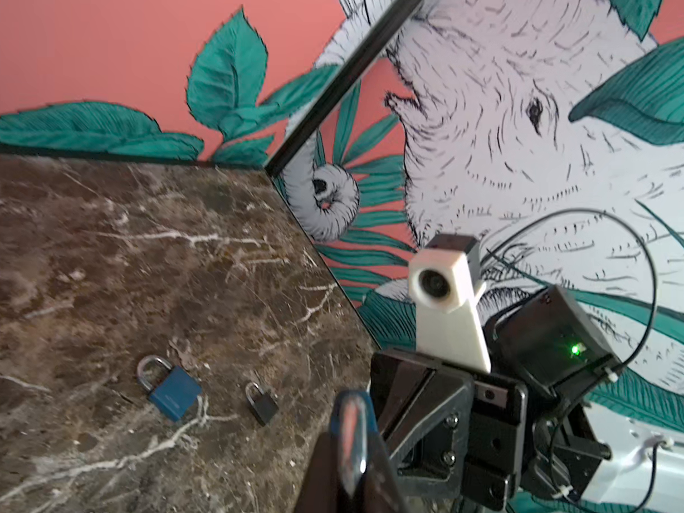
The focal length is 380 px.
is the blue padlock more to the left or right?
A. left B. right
A.

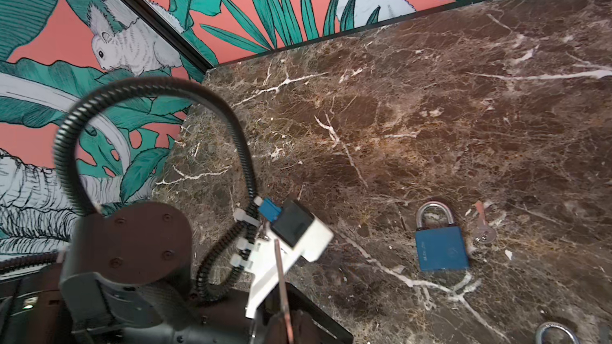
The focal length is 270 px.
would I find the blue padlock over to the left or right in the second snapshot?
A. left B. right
B.

